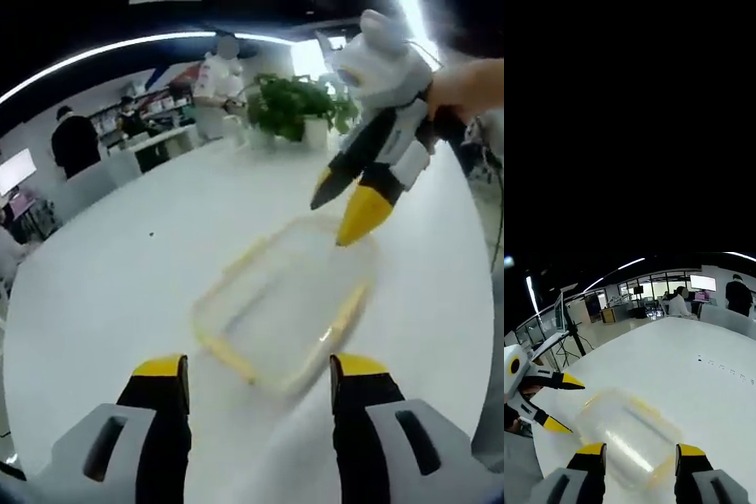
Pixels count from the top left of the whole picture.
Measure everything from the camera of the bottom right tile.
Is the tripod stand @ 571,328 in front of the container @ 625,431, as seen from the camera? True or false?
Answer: False.
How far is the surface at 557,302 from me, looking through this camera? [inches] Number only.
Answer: 21.0
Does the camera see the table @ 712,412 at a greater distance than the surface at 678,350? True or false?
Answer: False.
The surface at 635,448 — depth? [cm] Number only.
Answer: 18.3
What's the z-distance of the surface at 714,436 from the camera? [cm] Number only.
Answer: 15.5
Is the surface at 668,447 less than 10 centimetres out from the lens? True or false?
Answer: False.
